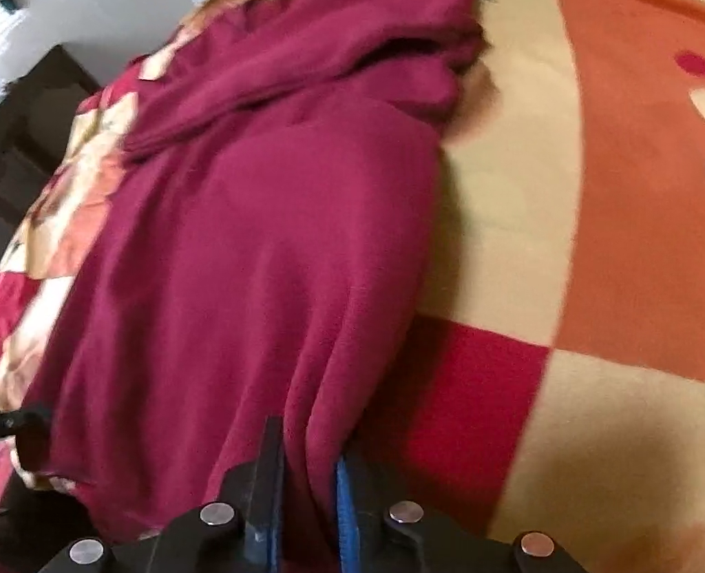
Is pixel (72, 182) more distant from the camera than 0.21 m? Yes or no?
yes
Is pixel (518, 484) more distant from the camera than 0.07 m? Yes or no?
yes
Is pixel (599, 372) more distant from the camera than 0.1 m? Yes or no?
yes
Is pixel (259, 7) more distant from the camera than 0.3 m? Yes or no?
yes
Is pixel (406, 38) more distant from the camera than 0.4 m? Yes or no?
no
